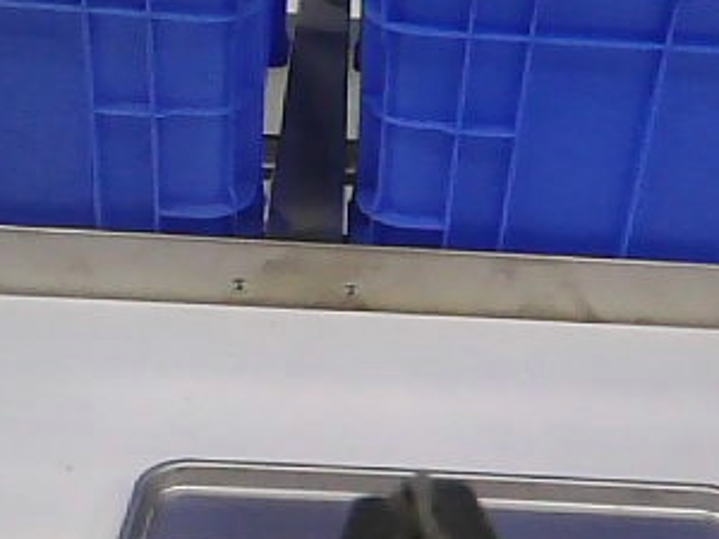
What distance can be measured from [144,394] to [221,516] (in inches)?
3.88

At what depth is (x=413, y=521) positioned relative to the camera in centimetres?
10.5

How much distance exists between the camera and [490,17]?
0.54 m

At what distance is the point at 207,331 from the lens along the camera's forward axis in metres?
0.58

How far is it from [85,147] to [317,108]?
19.6 cm

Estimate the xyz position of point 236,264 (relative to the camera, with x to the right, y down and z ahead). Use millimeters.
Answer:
(-62, -2, 599)

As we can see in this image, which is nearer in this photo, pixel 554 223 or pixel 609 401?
pixel 609 401

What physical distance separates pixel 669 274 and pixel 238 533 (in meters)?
0.28

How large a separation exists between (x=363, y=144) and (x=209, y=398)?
0.16 meters

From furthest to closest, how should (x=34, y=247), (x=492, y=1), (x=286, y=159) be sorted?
(x=286, y=159)
(x=34, y=247)
(x=492, y=1)

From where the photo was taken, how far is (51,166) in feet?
1.91

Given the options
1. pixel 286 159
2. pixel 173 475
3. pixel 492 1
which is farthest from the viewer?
pixel 286 159

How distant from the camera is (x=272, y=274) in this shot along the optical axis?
0.60 meters

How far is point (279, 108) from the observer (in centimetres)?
73.3

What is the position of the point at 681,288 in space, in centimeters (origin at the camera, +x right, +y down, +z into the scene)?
(16.6, 1.0, 60.3)

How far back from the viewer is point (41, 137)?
575 millimetres

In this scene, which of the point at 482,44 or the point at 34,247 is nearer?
the point at 482,44

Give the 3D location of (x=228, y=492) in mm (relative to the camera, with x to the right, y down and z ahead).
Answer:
(-50, 85, 455)

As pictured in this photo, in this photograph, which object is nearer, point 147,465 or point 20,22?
point 147,465

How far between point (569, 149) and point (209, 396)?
0.21 meters

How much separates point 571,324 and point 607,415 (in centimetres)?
8.7

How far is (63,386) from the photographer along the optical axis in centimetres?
52.3

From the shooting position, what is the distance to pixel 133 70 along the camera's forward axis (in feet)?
1.82
